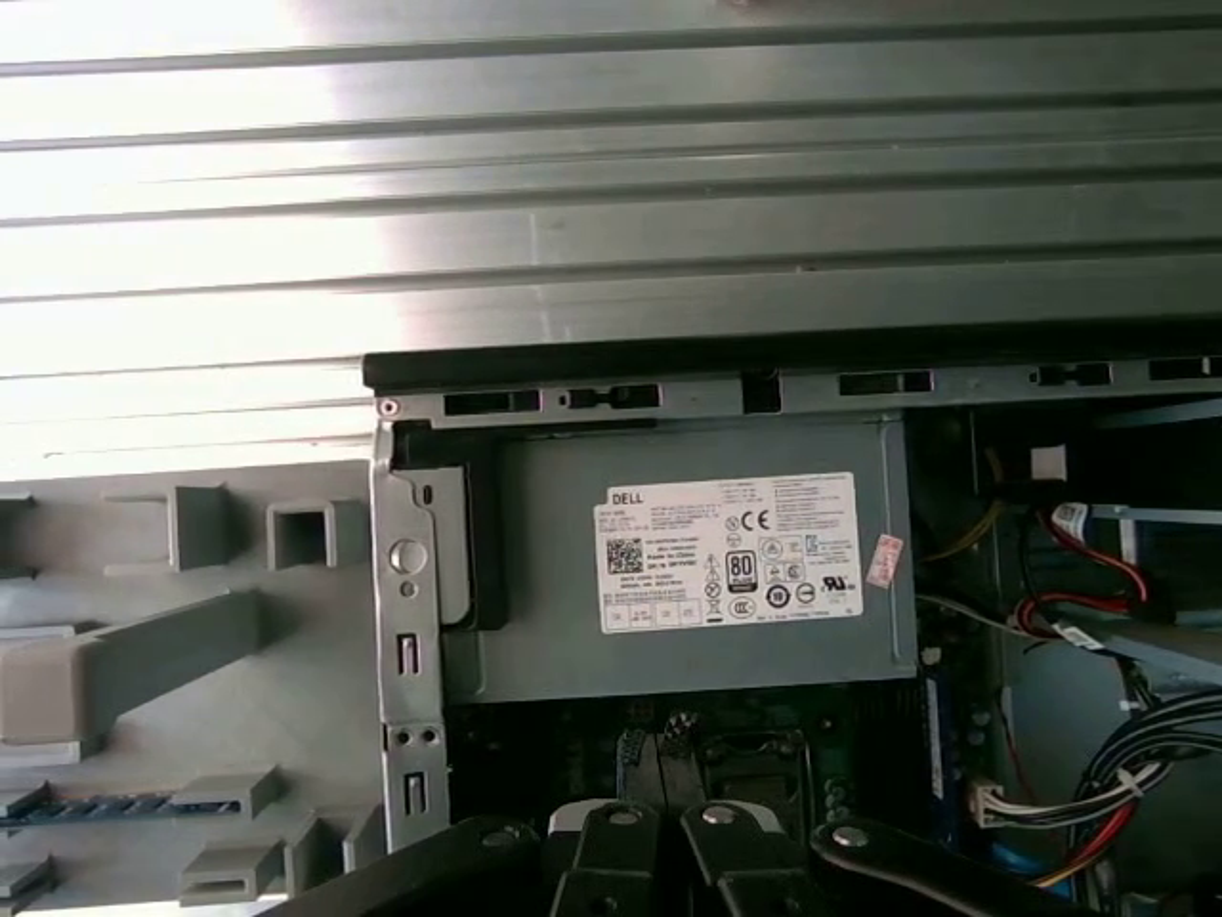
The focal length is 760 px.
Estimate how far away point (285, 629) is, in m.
0.368
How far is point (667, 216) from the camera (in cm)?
38.3
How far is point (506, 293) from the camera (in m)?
0.381
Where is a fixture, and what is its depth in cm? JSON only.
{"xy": [136, 660], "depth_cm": 26.2}
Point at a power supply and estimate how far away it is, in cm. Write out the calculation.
Pixel: (686, 554)
Endpoints: (504, 566), (899, 543)
Size in the image = √((899 - 504)² + (566 - 543)²) = 396 px
Physical size ≈ 11.6 cm
Distance = focal length · physical size / size in the image = 760 · 11.6 / 396 = 22.3 cm
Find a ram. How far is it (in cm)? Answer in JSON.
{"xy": [79, 809], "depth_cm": 35.2}
